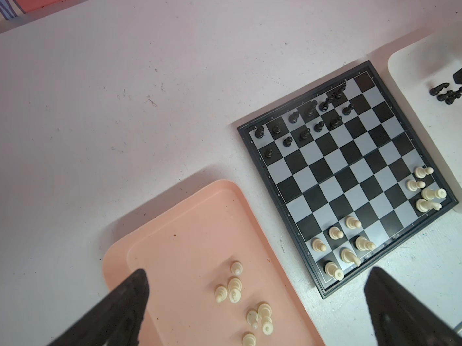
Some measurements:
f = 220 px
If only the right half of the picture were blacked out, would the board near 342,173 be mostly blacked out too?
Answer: Yes.
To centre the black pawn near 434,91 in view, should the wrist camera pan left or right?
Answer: Right.
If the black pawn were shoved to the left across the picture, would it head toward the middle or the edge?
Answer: The middle.
